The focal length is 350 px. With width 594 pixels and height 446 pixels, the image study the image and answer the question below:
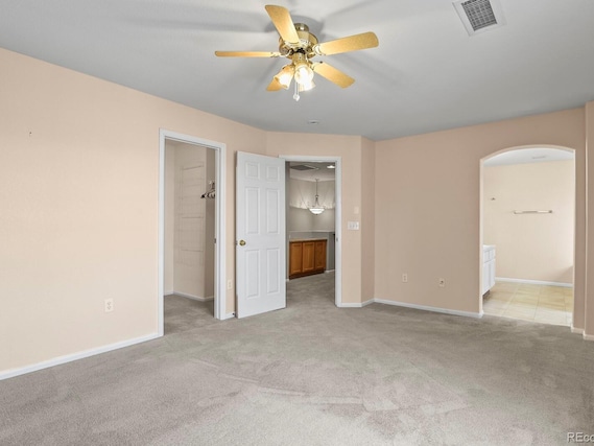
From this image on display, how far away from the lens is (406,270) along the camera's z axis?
5.02 metres

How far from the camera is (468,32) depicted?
89.8 inches

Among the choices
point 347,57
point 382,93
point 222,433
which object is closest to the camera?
point 222,433

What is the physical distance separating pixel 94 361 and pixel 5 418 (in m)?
0.83

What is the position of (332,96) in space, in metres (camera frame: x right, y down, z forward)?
(0.36, -1.27, 3.48)

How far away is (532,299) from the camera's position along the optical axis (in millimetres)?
5437

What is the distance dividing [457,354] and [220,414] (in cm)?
213

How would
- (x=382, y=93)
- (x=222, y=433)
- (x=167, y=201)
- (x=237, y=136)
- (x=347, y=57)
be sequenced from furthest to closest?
1. (x=167, y=201)
2. (x=237, y=136)
3. (x=382, y=93)
4. (x=347, y=57)
5. (x=222, y=433)

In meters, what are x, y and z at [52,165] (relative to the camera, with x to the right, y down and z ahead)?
(-2.00, -0.47, 2.87)

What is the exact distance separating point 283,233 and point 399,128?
2100 millimetres

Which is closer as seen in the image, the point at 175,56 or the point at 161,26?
the point at 161,26

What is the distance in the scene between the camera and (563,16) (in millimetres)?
2086

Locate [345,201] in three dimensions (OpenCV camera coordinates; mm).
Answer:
(696, -317, 5016)

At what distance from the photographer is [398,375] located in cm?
267

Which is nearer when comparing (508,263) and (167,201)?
(167,201)

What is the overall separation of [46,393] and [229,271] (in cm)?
219

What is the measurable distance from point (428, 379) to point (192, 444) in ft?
5.59

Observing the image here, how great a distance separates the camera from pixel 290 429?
1.98 m

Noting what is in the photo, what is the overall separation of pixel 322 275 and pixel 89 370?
5511mm

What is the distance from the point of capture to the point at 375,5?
2030 millimetres

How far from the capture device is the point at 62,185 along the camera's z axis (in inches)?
115

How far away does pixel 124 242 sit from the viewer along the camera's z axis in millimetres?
3319

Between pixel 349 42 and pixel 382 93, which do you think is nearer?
pixel 349 42
